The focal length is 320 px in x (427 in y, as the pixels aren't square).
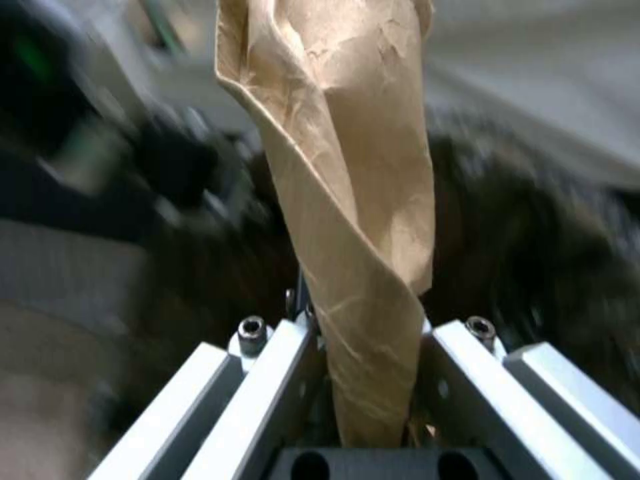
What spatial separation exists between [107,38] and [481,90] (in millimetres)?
348

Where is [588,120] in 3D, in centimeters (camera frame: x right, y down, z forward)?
(24.5, -8.2, 29.2)

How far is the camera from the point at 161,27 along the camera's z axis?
0.29 meters

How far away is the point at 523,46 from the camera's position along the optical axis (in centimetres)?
28.5

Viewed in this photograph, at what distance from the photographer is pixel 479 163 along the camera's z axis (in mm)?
323

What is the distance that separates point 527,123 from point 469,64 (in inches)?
2.76

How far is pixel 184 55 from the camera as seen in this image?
29.7 cm

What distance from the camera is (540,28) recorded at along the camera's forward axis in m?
0.28

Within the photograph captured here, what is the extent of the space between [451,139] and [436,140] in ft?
0.04

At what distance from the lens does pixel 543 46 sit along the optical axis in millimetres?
284

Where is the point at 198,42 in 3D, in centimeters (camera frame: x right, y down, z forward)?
(-11.0, -13.5, 29.1)

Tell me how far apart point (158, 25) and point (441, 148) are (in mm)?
279

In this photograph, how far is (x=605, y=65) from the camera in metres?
0.28

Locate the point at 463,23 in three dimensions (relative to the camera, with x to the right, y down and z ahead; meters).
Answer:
(0.123, -0.140, 0.276)

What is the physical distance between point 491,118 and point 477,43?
0.174 ft

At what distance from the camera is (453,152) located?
1.057 ft

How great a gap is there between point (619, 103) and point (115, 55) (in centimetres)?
46.3

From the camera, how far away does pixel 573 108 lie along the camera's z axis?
0.956ft
